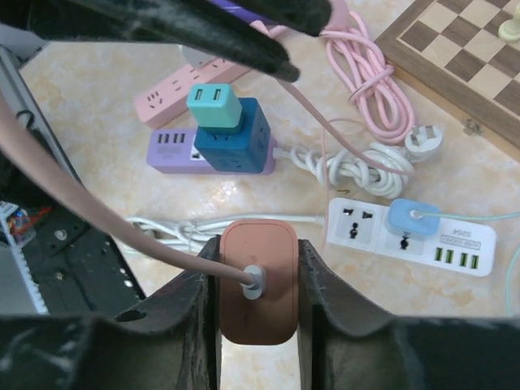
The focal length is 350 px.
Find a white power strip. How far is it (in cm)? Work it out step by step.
Position in the image: (457, 249)
Edges: (327, 221), (494, 253)
Size in the image = sqrt((494 - 327)**2 + (253 - 221)**2) = 170 px
Real size ~ 15.6 cm
Distance from the camera = focal length * real size / size in the image = 350 * 15.6 / 170 = 32.1 cm
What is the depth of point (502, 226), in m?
0.352
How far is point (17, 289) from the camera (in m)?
0.470
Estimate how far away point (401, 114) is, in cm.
38.8
